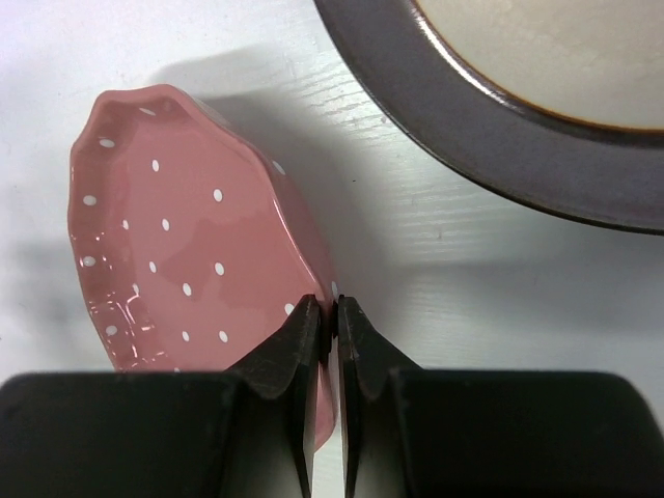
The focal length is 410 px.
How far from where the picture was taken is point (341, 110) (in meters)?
0.17

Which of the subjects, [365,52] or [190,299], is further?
[190,299]

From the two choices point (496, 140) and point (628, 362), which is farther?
point (628, 362)

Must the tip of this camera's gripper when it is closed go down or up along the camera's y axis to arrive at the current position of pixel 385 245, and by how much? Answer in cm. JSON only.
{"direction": "up", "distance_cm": 2.2}

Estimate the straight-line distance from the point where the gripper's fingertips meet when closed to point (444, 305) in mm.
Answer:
56

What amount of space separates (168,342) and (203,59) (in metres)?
0.15

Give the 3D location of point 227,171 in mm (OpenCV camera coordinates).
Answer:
(-42, -32, 172)

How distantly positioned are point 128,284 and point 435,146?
0.608 ft

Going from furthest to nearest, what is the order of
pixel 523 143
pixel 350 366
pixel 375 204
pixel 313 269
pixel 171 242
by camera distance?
pixel 171 242
pixel 375 204
pixel 313 269
pixel 523 143
pixel 350 366

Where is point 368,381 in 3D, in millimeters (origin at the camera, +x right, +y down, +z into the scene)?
(7, 24, 72)

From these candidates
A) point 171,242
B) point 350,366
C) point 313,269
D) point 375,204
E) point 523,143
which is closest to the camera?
point 350,366

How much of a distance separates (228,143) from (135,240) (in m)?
0.10

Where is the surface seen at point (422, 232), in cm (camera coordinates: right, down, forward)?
(3.9, -0.6, 17.0)

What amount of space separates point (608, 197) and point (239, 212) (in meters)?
0.13

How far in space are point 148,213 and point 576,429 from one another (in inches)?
8.25

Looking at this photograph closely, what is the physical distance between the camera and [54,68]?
0.782ft

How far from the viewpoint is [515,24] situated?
133 millimetres

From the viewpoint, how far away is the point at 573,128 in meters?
0.12

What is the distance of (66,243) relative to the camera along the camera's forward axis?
0.28 metres

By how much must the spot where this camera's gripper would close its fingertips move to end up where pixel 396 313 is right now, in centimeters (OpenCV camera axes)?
(3.1, 0.9, 3.7)

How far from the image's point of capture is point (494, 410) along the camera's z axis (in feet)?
0.10

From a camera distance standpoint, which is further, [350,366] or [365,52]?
[365,52]

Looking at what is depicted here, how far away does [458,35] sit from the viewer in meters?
0.13

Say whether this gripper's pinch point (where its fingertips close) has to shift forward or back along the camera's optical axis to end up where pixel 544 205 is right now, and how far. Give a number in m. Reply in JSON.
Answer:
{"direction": "back", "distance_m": 0.030}

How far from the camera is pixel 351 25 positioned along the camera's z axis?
0.428 ft

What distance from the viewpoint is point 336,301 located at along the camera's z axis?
0.15 m

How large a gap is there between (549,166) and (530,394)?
0.11 meters
